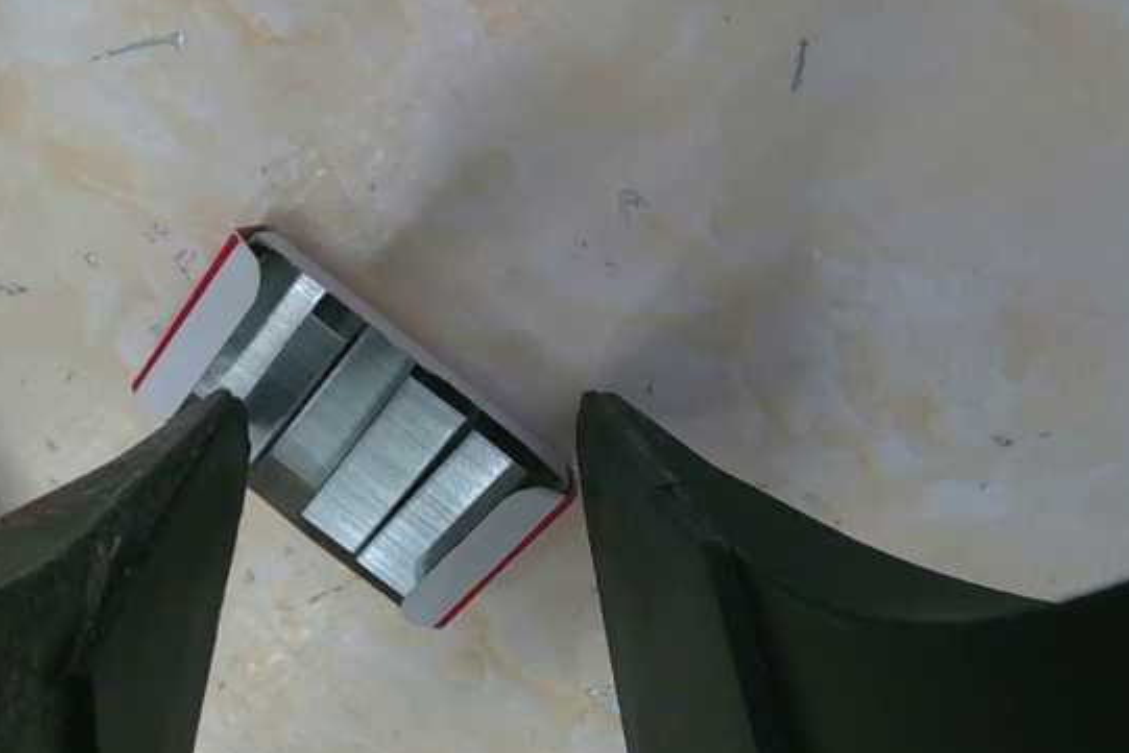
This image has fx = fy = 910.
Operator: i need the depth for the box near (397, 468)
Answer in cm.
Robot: Approx. 15.3 cm
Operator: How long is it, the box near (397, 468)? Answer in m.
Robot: Approx. 0.070 m
